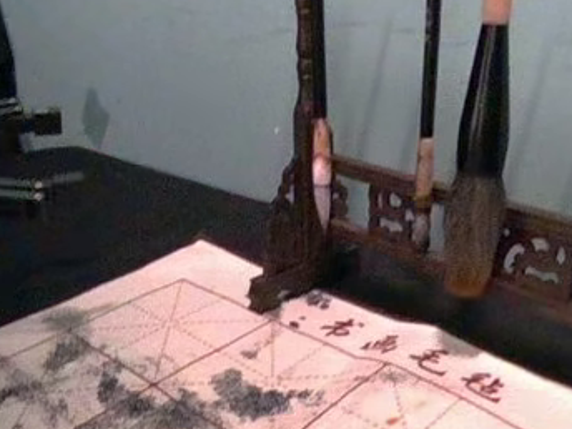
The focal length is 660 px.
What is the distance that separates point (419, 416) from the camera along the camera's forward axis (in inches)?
13.15

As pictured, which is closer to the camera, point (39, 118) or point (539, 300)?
point (539, 300)

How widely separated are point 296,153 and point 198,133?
293 mm

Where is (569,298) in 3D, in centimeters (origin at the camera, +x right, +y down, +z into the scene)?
(14.7, 4.4, 32.9)

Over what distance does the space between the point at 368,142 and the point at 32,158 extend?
0.49 meters

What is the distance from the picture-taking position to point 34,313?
0.48m

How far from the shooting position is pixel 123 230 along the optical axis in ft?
2.02

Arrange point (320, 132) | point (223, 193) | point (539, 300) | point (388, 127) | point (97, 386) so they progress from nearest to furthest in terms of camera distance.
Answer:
point (539, 300) < point (97, 386) < point (320, 132) < point (388, 127) < point (223, 193)

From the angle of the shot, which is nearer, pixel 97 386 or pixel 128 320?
pixel 97 386

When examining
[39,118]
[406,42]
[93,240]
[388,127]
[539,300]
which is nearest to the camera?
[539,300]

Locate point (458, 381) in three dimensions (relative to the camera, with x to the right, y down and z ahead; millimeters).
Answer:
(98, 95, 360)

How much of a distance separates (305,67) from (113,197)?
0.35 meters

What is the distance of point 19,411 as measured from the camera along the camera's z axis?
1.210ft

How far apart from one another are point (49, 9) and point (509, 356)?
2.412 ft

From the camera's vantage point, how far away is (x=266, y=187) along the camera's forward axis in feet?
2.18

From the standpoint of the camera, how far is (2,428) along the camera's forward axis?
356 millimetres

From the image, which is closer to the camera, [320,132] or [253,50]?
[320,132]

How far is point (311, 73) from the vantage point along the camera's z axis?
16.51 inches

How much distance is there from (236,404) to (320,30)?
0.22 metres

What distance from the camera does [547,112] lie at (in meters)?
0.44

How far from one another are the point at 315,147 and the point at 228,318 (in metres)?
0.13

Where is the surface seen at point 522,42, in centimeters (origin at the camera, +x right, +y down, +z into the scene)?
(16.1, -11.6, 44.0)

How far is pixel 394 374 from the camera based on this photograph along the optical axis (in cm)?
36.8
